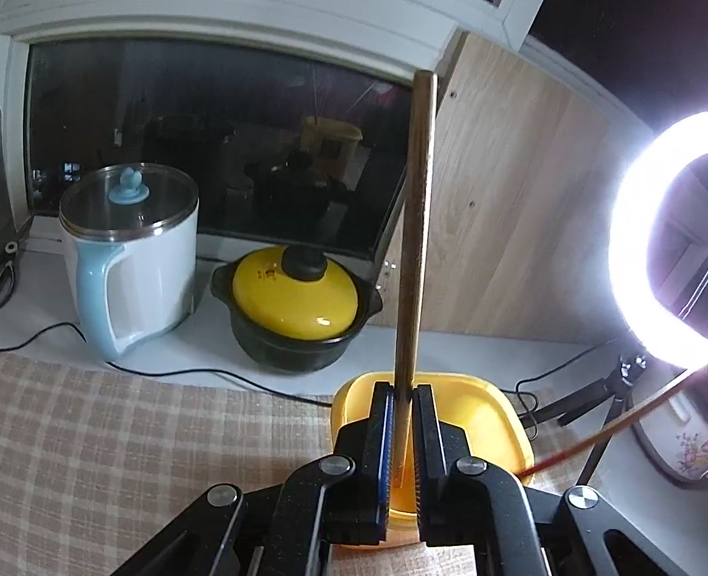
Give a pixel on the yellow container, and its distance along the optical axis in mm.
(486, 420), 266 millimetres
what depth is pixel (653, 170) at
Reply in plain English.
From the viewpoint of this photo, pixel (653, 170) is 203 millimetres away.
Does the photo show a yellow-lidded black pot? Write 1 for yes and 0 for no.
1
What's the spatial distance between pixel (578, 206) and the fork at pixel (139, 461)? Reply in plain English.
The camera can't see the fork from here.
